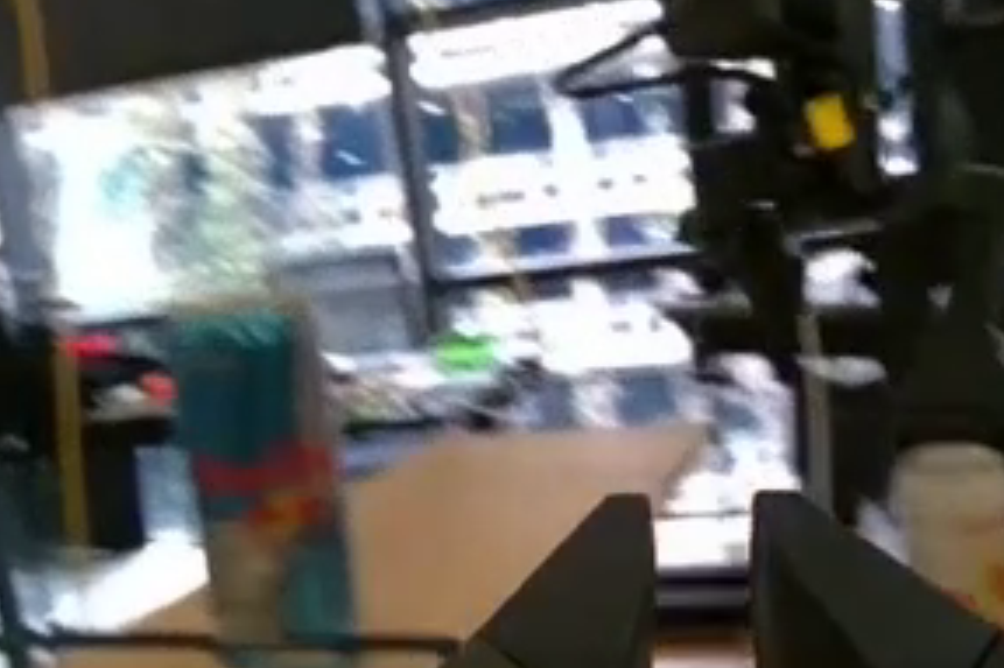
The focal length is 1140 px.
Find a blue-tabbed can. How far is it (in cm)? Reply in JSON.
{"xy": [253, 417], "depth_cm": 35.9}
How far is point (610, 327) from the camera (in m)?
3.44
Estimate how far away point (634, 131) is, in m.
3.33
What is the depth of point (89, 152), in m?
3.62
